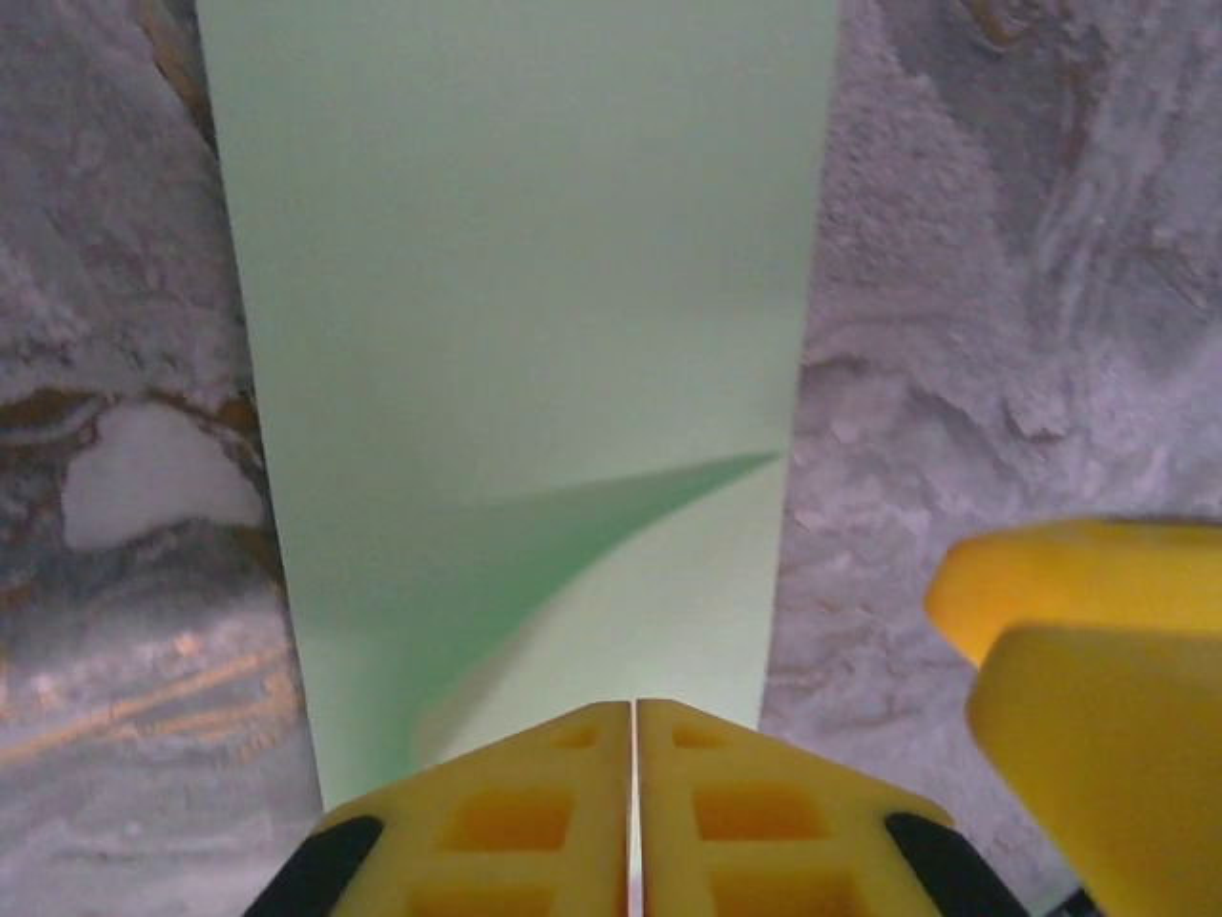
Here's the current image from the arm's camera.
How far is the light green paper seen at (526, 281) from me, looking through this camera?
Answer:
Estimated at 11.0 centimeters.
